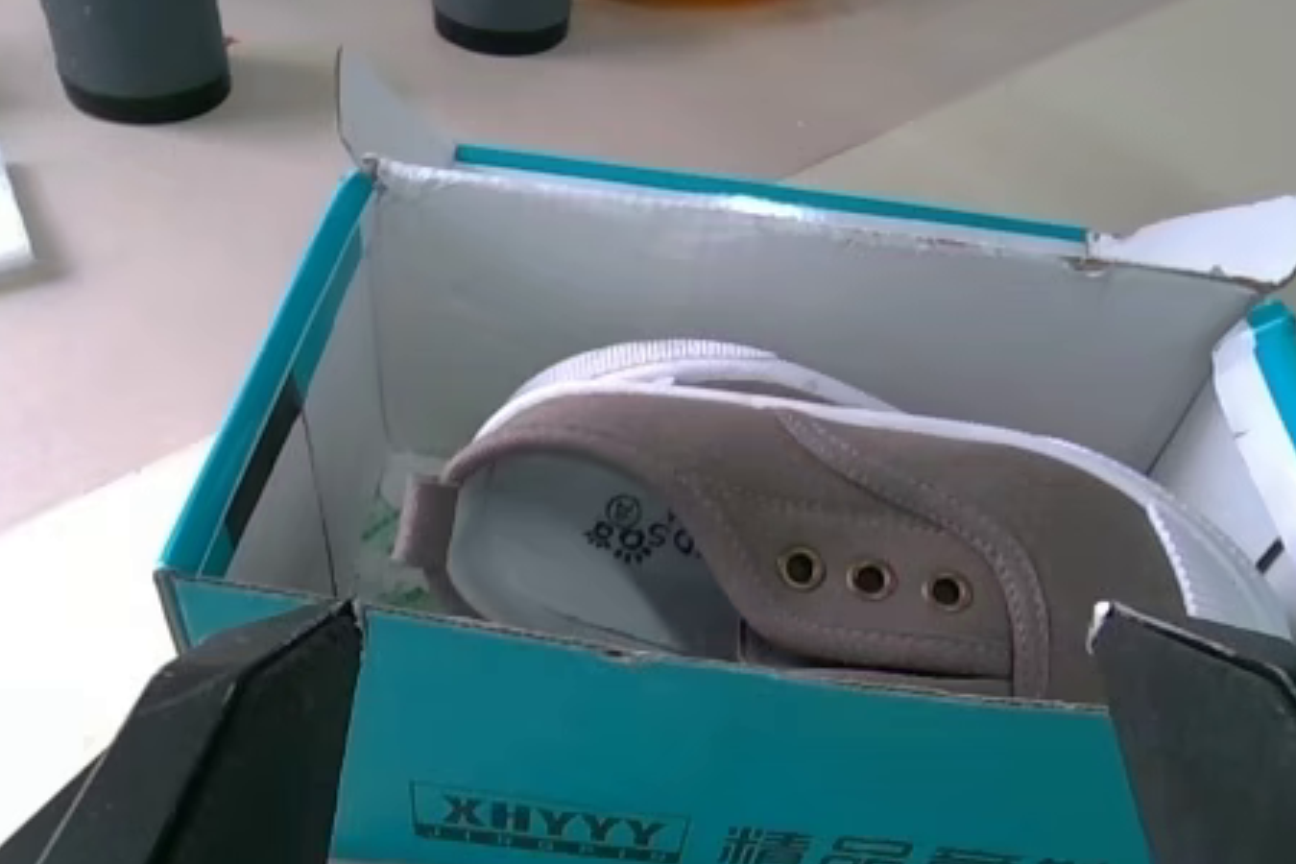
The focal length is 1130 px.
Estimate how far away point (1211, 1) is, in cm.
55.0
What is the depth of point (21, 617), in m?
0.242
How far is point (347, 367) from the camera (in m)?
0.236
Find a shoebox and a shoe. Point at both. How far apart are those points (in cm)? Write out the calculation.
Shoebox: at (459, 266), depth ≈ 24.3 cm
Shoe: at (678, 496), depth ≈ 19.3 cm
Offset across the image ≈ 7.0 cm
Depth offset = 24.3 - 19.3 = 5.0 cm
Distance = √(offset across the image² + depth offset²) = √(7.0² + 5.0²) = 8.6 cm
